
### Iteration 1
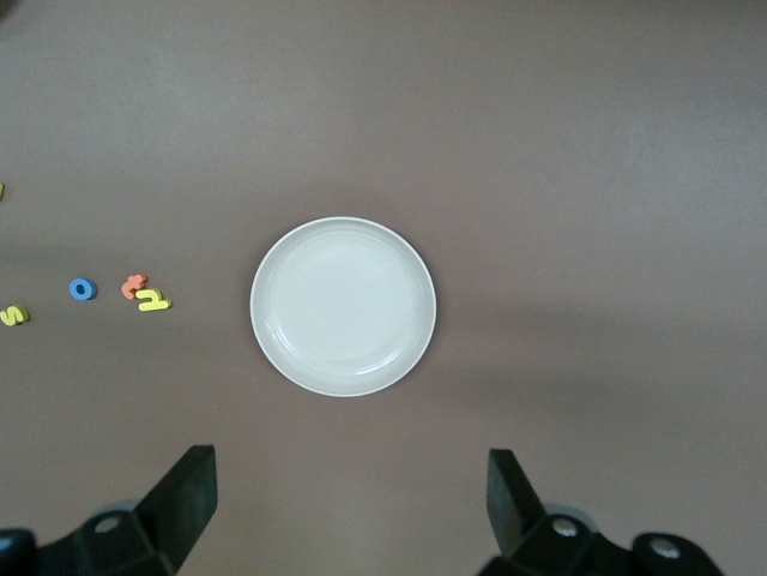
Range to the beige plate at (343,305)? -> The camera is 51.5 cm from the beige plate at (343,305).

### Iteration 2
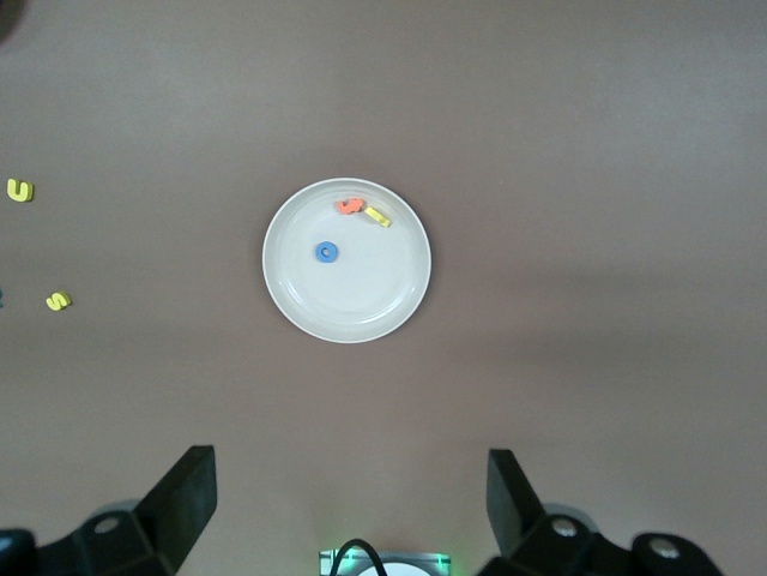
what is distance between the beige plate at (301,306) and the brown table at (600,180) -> That's roughly 38.7 cm.
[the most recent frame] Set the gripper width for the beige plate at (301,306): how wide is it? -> I'd say 19.8 cm.
